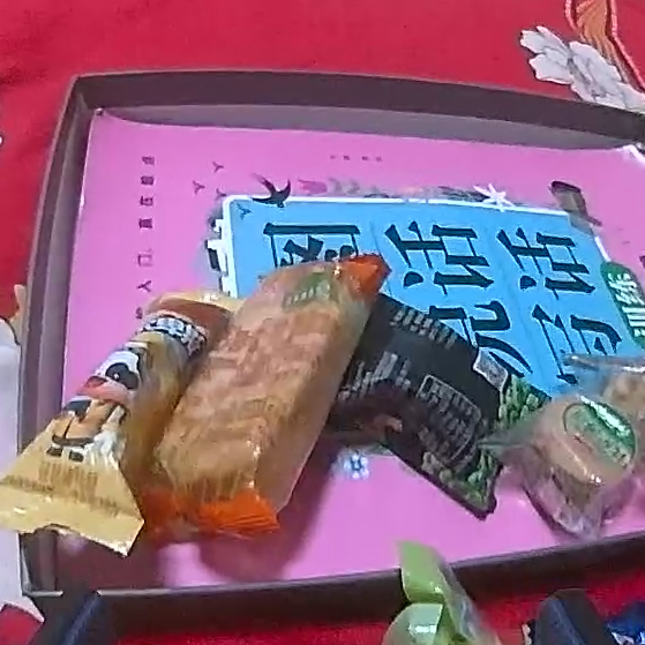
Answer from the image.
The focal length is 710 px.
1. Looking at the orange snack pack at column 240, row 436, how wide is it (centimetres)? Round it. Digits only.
4
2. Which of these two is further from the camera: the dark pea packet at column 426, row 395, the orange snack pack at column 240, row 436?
dark pea packet
